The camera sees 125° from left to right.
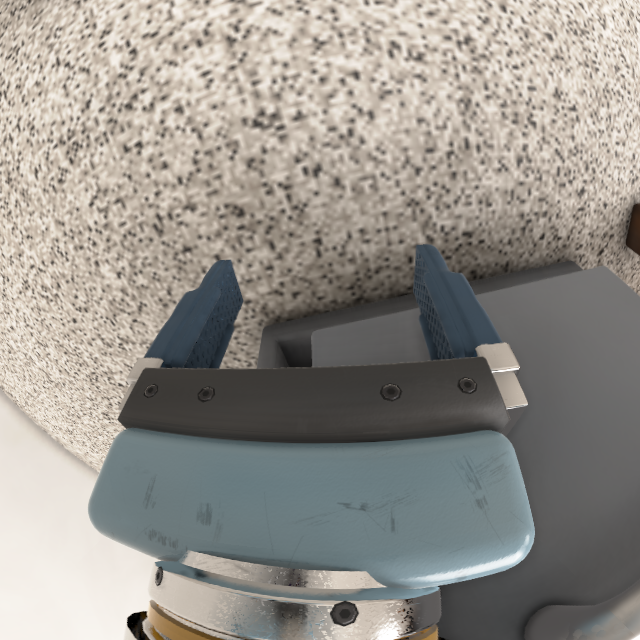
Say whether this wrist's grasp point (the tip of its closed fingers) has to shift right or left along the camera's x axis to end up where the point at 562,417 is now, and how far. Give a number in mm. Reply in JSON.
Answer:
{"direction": "right", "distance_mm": 111}

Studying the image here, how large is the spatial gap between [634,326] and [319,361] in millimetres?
216

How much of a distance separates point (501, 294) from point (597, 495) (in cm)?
14.0

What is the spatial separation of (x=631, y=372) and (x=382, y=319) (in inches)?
6.44

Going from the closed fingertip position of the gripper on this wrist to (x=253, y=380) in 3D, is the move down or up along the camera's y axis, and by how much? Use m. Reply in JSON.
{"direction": "down", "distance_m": 0.039}

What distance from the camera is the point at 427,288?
0.368 feet

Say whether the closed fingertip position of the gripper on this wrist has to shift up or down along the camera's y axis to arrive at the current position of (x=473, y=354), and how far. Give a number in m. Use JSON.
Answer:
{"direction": "down", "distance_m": 0.035}

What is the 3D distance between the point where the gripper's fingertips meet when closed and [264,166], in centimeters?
13.0

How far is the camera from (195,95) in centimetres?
17.1

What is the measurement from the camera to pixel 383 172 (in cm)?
22.3

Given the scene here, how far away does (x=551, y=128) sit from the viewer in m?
0.181

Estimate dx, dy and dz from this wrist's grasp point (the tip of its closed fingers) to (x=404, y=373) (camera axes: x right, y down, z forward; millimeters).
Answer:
(17, 37, -87)

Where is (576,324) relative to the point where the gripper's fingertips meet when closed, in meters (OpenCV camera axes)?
(0.158, 0.027, -0.018)

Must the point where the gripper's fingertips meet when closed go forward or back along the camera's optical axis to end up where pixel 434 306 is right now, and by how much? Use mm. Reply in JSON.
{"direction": "back", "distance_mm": 48}

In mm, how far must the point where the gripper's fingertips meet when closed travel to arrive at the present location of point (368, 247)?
131

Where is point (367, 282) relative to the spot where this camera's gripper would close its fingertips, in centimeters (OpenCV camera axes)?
(4.6, -1.3, 14.0)

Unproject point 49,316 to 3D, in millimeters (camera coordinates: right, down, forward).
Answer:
(-387, -5, 294)

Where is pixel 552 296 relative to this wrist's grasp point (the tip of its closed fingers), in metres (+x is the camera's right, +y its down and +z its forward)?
(0.158, 0.008, 0.006)

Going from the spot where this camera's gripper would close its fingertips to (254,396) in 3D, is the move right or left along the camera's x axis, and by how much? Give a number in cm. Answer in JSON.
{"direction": "left", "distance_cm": 1.7}

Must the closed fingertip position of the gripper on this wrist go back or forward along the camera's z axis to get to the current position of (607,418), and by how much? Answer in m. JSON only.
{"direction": "back", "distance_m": 0.065}
